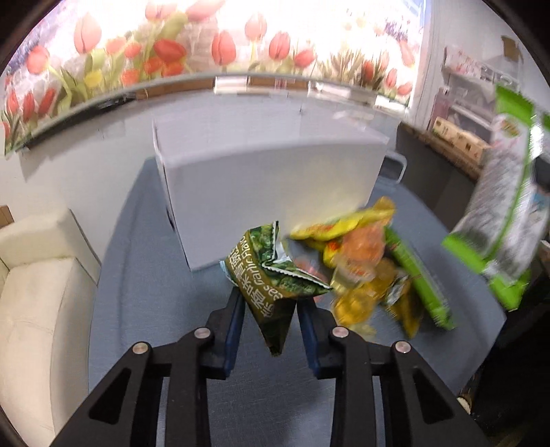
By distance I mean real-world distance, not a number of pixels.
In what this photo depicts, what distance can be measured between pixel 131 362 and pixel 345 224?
214 millimetres

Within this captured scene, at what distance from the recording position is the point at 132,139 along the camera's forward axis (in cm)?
43.5

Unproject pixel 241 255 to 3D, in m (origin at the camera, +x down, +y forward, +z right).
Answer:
(0.010, 0.113, -0.016)

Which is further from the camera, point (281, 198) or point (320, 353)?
point (281, 198)

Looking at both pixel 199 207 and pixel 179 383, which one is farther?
pixel 199 207

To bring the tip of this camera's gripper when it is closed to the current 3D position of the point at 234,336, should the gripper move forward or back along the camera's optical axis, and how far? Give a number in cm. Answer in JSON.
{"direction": "back", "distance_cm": 5.0}

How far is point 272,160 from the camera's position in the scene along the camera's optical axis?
172 mm

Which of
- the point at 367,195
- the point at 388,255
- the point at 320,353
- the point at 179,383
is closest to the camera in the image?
the point at 179,383

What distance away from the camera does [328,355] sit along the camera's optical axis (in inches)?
2.78

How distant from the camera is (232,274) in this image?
0.375 ft

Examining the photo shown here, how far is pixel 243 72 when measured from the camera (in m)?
0.405

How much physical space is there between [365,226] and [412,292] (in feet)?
0.296

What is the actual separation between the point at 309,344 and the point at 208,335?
0.042m

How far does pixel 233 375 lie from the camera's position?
143 millimetres

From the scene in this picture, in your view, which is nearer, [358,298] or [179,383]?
[179,383]

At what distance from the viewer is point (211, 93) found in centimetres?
43.1

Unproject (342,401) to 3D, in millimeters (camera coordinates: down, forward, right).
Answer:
(48, 46, 21)

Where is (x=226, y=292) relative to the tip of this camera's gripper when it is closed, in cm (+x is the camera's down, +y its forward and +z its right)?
(1.9, 6.8, -4.4)

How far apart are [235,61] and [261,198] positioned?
0.438 m

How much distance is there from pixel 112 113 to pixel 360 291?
65.2cm

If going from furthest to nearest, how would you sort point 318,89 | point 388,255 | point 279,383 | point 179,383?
point 318,89 > point 388,255 > point 279,383 > point 179,383

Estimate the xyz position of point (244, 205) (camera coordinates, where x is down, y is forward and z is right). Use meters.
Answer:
(-0.029, 0.192, -0.024)

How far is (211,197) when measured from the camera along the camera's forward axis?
16.6cm

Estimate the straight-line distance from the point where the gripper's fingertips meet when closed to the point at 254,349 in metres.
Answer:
0.069

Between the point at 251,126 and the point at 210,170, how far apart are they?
0.242 metres

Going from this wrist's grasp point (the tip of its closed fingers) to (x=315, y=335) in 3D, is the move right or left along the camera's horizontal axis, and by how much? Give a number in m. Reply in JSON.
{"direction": "right", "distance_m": 0.018}

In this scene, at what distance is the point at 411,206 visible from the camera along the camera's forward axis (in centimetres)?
35.4
